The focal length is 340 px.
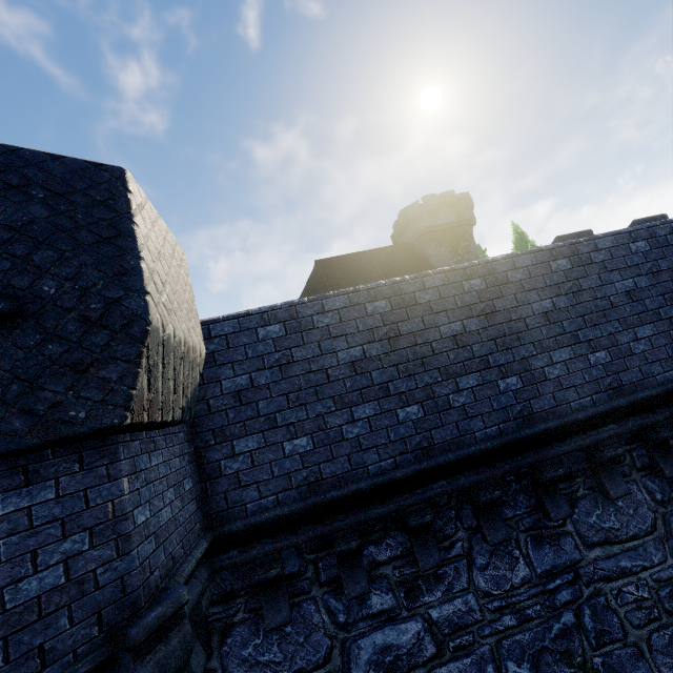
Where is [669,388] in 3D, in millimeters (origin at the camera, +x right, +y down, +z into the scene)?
(4841, 757, 4895)

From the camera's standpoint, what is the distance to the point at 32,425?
1953mm

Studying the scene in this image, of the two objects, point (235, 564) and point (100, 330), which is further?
point (235, 564)

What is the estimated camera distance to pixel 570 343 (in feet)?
16.2

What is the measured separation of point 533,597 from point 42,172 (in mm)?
7004

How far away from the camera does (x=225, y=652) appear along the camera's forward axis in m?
4.04

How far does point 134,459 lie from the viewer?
8.52 ft

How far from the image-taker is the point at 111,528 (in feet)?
7.36

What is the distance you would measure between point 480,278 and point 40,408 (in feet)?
16.7

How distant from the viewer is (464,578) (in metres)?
4.53

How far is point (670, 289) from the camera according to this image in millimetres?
5355

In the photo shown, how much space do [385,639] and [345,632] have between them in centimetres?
52

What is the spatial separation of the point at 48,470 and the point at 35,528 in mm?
316

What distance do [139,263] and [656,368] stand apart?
675 centimetres

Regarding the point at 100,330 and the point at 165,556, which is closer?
the point at 100,330

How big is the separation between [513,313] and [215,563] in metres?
5.07

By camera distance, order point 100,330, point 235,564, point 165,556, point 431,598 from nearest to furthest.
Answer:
point 100,330 < point 165,556 < point 235,564 < point 431,598

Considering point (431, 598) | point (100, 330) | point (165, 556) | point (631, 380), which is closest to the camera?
point (100, 330)

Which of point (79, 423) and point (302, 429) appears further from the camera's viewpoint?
point (302, 429)

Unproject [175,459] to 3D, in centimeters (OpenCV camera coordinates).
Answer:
(-163, 124, 340)

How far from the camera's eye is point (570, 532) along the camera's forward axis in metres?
4.83

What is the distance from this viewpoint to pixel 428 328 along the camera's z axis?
186 inches

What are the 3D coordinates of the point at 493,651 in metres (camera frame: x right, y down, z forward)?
(2.05, 4.10, 4.38)
